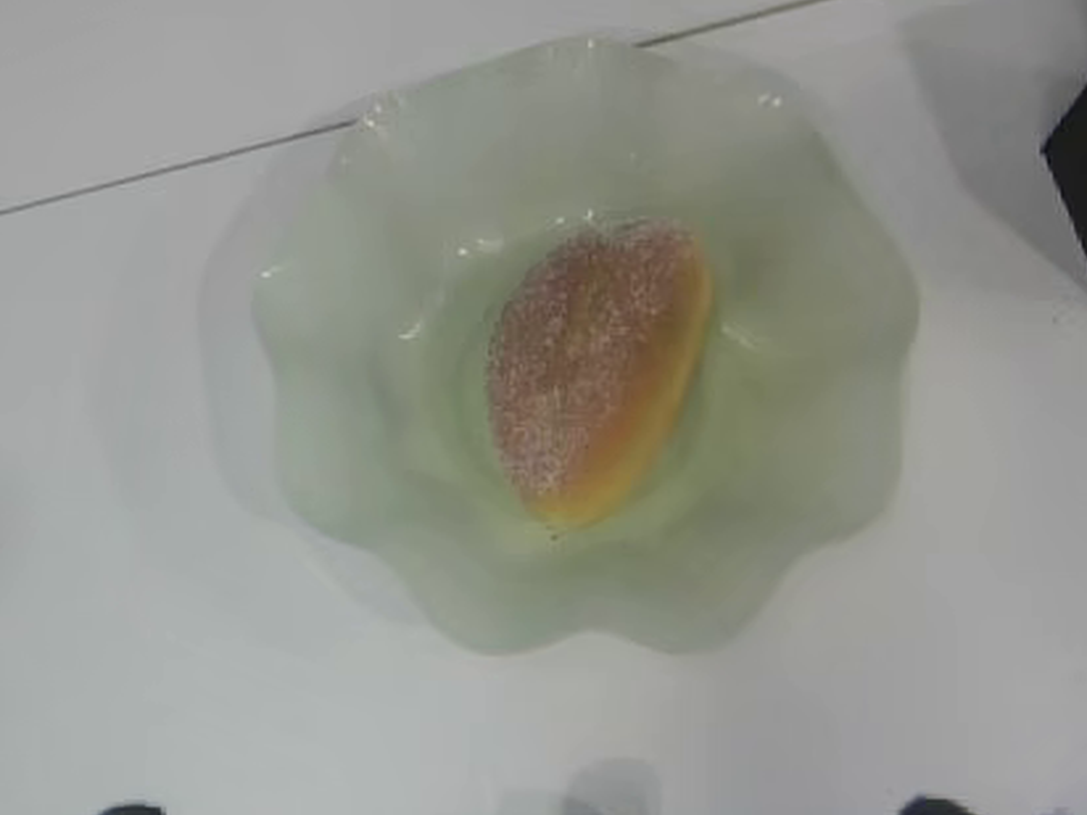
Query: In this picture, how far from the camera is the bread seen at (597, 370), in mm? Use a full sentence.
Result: The bread seen at (597, 370) appears at a camera distance of 413mm.
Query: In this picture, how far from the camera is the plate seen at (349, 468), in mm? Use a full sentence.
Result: The plate seen at (349, 468) appears at a camera distance of 439mm.
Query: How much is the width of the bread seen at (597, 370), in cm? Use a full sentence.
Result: In reality, the bread seen at (597, 370) is 6.8cm wide.
